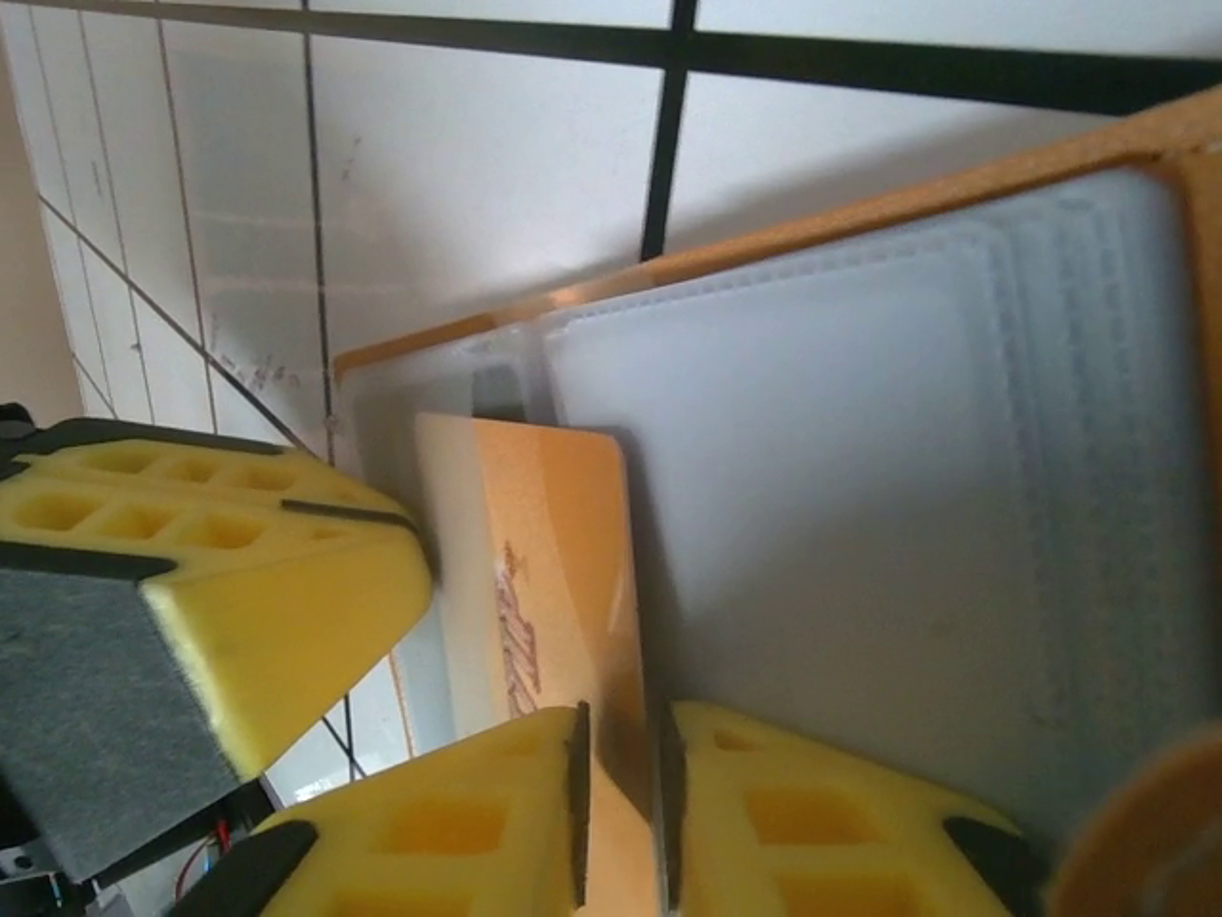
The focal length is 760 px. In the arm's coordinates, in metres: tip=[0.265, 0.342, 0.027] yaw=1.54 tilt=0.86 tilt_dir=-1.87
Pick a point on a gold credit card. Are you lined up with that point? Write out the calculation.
Gold credit card: pixel (543, 553)
Spot straight below the gripper: (655, 728)
Gap right in the picture ≈ -0.025 m
Gap up in the picture ≈ 0.017 m
Picture right, in the arm's axes = (cos(yaw), sin(yaw)) = (cos(1.54), sin(1.54)) = (0.031, 1.000)
Picture up, in the arm's axes = (-sin(yaw), cos(yaw)) = (-1.000, 0.031)
Move = gap right * picture right + gap up * picture up = -0.025 * (0.031, 1.000) + 0.017 * (-1.000, 0.031) = (-0.018, -0.024) m
Goal = tip + move = (0.265, 0.342) + (-0.018, -0.024) = (0.247, 0.318) m
Length of the move = sqrt((-0.018)^2 + (-0.024)^2) = 0.030 m
Lined up (within 0.02 m)? 0.030 >= 0.02, so no
